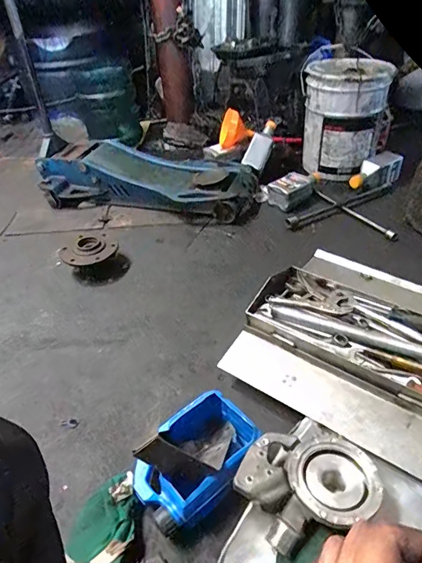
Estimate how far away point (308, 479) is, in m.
0.625
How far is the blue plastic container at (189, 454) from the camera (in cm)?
72.7
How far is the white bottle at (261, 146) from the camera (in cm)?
160.1
